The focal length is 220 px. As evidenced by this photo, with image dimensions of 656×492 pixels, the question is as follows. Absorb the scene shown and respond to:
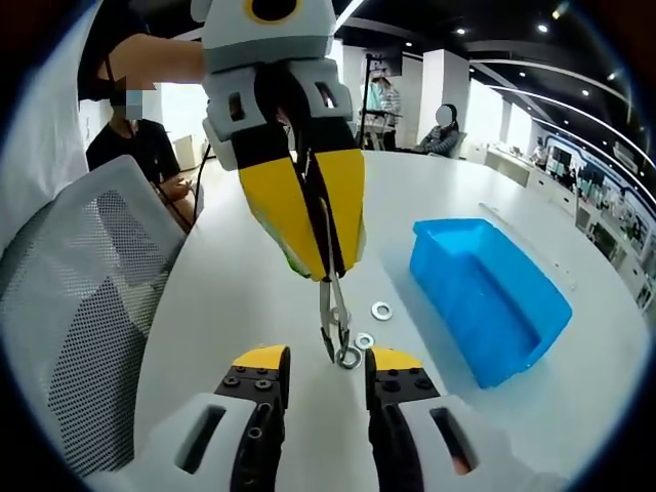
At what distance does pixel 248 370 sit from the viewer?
77 millimetres

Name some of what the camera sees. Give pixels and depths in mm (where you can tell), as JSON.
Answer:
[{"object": "washer", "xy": [349, 359], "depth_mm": 143}, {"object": "tweezers", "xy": [326, 303]}]

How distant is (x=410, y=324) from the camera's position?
0.167 meters

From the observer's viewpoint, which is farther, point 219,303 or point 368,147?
point 368,147

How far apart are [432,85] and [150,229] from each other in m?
4.682

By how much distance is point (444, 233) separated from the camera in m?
0.211

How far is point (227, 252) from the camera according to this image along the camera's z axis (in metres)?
0.236

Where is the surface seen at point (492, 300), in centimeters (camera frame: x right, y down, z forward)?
(17.6, 5.4, 18.1)

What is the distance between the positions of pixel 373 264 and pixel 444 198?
0.285 meters

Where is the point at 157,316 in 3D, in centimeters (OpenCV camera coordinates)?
(-16.6, 6.3, 15.4)

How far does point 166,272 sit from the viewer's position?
0.706ft

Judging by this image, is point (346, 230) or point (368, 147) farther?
point (368, 147)

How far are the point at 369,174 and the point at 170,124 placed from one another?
4.683 m

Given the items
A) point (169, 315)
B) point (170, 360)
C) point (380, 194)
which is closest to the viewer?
point (170, 360)

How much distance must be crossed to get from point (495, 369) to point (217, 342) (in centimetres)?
21.0

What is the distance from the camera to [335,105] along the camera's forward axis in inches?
3.52

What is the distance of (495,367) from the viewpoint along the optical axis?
3.97 inches

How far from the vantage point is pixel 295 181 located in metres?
0.073
